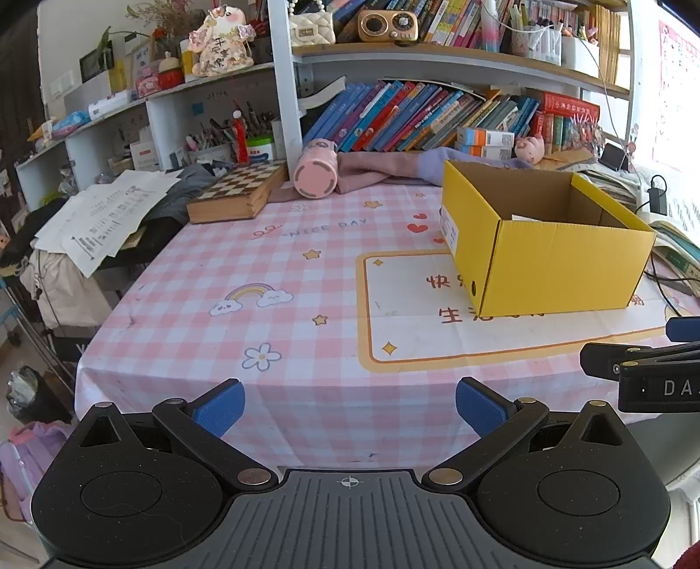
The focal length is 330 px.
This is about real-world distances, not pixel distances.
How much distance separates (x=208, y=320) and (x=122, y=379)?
132 mm

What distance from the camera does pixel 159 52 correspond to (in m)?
0.628

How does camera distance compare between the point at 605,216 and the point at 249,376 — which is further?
the point at 605,216

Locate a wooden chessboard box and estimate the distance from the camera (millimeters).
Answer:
(238, 192), 570 millimeters

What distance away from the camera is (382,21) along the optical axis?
518 mm

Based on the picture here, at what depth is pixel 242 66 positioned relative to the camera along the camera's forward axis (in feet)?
1.875

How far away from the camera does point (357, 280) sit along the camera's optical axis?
406 mm

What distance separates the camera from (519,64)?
21.45 inches

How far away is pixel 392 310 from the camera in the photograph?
360 millimetres

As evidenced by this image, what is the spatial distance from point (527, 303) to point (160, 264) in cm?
54.4

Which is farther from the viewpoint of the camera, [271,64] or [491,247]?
[271,64]

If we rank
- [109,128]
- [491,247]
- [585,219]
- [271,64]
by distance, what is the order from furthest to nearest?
[109,128], [271,64], [585,219], [491,247]

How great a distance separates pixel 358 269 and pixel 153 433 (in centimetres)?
36.6

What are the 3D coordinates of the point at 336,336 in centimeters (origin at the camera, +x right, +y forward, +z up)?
(-1.5, 33.3, -3.4)

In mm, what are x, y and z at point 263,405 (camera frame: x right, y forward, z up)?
(-87, 302, -100)

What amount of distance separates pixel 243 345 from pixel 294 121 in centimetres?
56.6

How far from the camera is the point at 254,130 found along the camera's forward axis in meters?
0.826

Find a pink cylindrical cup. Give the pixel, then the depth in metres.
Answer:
(315, 174), 0.591 metres

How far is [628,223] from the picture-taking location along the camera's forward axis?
1.004 ft
